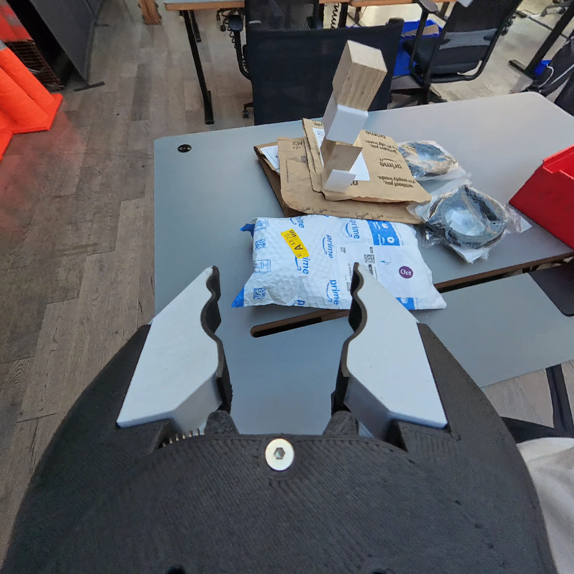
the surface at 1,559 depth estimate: 34.5 inches
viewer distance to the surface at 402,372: 2.8 inches
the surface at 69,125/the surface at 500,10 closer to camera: The surface at 500,10
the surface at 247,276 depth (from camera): 17.7 inches
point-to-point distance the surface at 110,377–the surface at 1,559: 62.9 inches
